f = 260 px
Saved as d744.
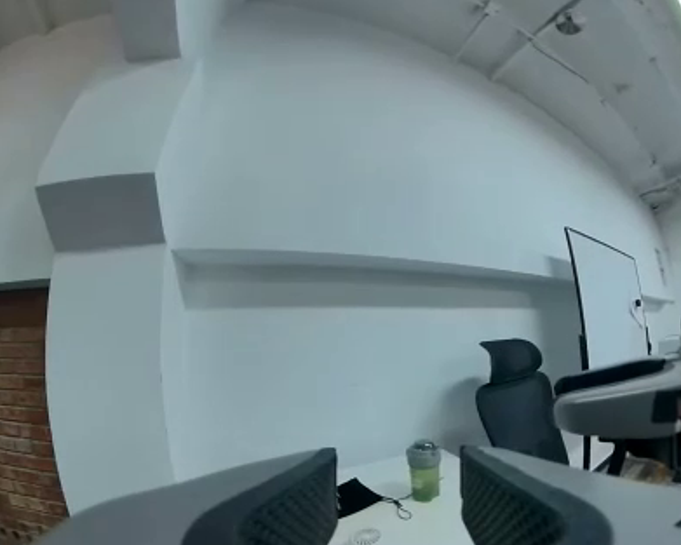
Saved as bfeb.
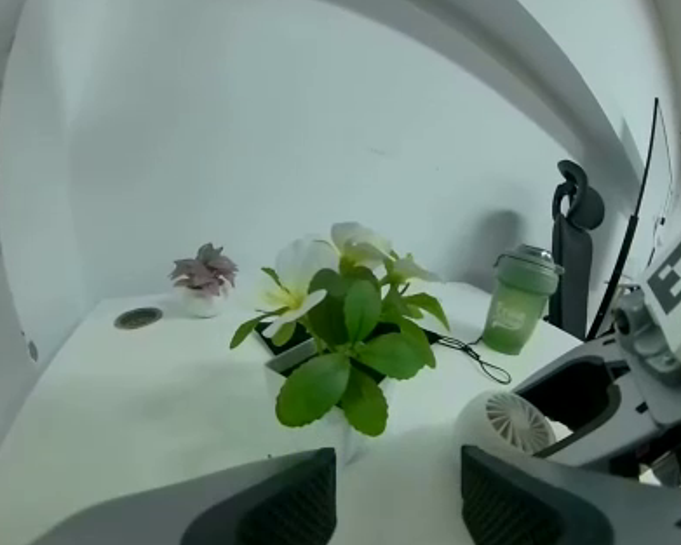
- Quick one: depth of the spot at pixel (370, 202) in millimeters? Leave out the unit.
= 588
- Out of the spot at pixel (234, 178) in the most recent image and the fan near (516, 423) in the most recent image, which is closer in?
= fan near (516, 423) in the most recent image
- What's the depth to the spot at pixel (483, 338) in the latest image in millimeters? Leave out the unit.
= 339
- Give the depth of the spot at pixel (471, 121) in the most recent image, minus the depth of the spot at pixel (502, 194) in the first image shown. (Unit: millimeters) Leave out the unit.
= -583
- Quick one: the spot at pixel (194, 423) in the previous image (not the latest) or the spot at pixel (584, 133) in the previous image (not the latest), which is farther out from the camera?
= spot at pixel (584, 133) in the previous image (not the latest)
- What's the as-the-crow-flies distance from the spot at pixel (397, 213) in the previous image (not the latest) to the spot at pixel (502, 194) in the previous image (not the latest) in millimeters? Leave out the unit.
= 679
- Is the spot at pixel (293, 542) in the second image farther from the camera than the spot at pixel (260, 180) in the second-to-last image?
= No.
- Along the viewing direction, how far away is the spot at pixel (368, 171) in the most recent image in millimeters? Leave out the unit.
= 567
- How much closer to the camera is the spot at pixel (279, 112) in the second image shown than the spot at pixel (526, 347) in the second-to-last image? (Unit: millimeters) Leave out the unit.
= 387
